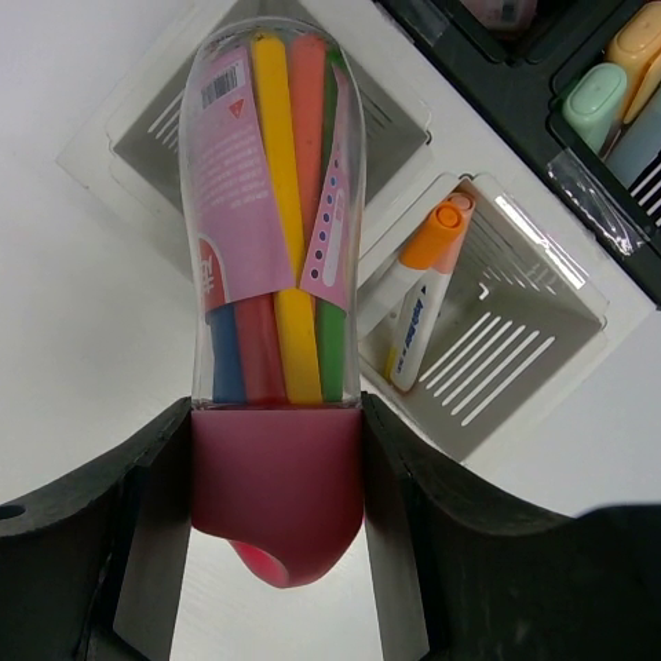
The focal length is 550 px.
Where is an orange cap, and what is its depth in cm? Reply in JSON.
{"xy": [444, 223], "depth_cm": 18.5}
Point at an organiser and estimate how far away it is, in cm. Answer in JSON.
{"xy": [533, 274], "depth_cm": 21.1}
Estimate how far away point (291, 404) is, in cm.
12.2
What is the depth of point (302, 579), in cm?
12.1
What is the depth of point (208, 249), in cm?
13.0
